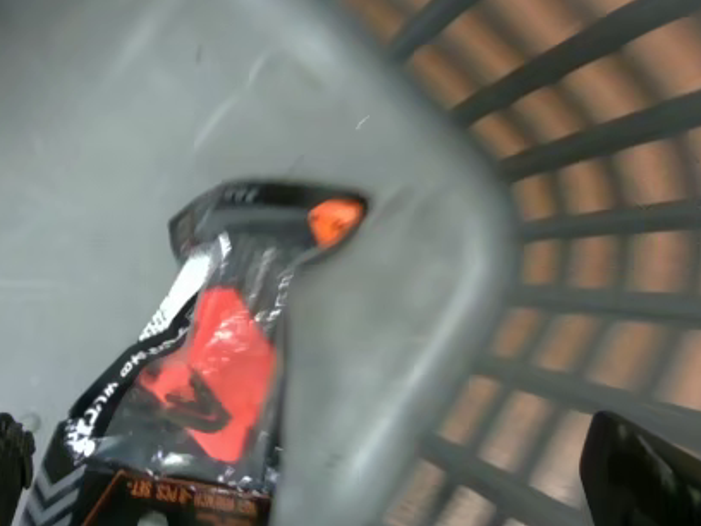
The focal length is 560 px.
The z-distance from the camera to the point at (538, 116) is 19 cm.
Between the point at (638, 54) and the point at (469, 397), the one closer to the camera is the point at (638, 54).
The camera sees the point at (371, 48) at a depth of 21 cm.
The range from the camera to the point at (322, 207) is 20 cm.
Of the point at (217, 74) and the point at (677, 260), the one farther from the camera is the point at (217, 74).
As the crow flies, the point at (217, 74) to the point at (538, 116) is 11 cm.
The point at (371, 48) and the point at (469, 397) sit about 13 cm from each other.
